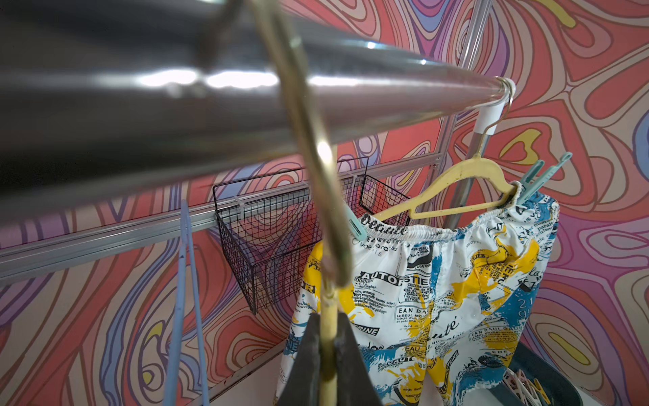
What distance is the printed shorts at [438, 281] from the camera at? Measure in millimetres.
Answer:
Approximately 325 millimetres
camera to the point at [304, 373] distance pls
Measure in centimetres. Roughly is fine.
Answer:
Approximately 6 centimetres
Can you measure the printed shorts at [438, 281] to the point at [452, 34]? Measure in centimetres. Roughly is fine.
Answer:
Approximately 67 centimetres
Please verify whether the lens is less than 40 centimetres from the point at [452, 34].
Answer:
No
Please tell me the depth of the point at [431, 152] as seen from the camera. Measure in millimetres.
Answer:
Approximately 818 millimetres
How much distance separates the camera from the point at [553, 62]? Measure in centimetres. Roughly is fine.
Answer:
Approximately 56 centimetres
